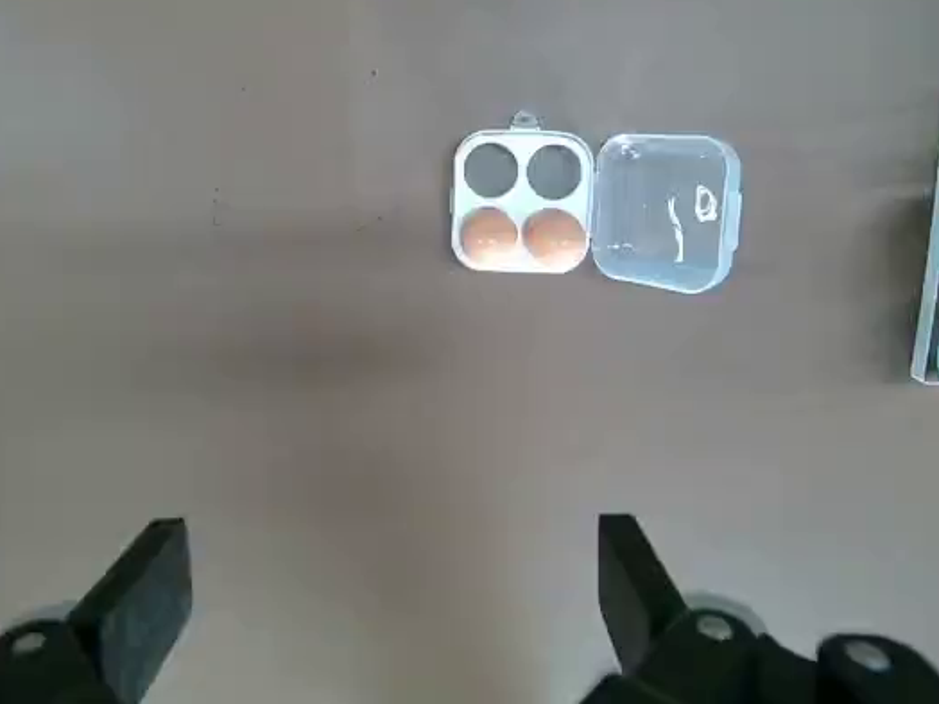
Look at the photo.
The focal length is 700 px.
How far away does the lid located at (669, 188) sit from the point where this was shot? -> 496 mm
Tell me if the egg located at (552, 233) would slide into a 100 mm opening without touching the sides. Return a boolean. -> true
What's the as-the-crow-flies distance from the egg located at (552, 233) to the lid located at (669, 188)? -> 88 mm
What distance separates the egg located at (552, 233) from the camera? -> 511 mm
